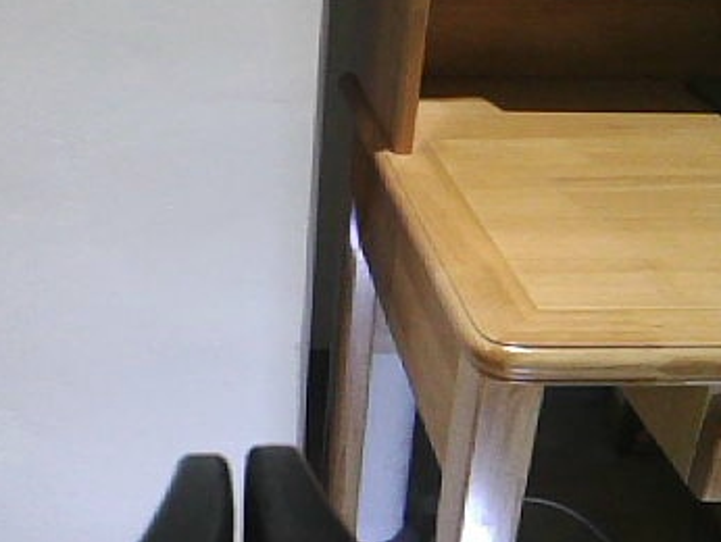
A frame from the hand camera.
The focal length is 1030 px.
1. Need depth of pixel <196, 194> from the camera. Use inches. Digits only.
32
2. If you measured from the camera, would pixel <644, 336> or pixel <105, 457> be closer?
pixel <644, 336>
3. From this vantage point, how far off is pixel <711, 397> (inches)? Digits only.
25
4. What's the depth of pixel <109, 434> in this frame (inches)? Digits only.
35
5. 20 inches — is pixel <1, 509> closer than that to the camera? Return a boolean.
false
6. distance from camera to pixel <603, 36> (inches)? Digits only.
40
